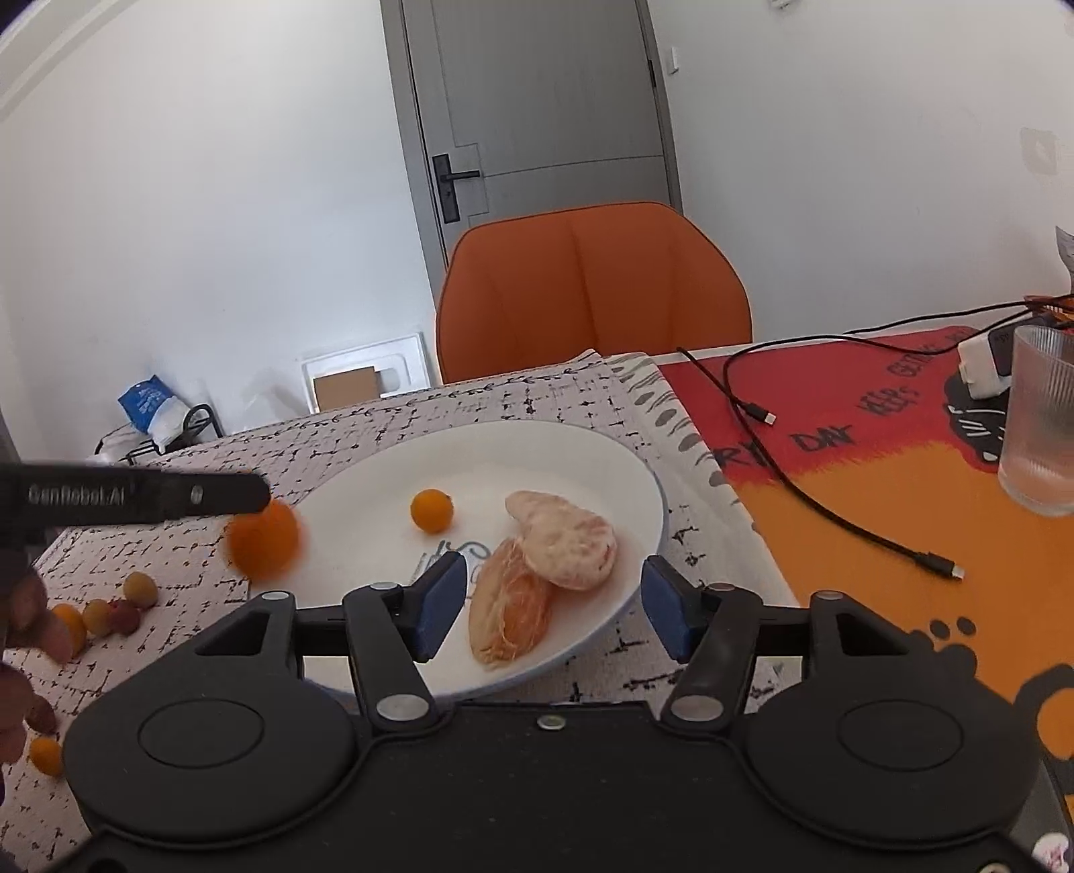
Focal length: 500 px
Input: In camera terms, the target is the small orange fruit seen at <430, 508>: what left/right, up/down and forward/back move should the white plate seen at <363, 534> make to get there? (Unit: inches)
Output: right: 1.7, then up: 0.7, then back: 0.1
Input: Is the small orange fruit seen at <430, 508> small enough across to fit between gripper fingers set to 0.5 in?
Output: No.
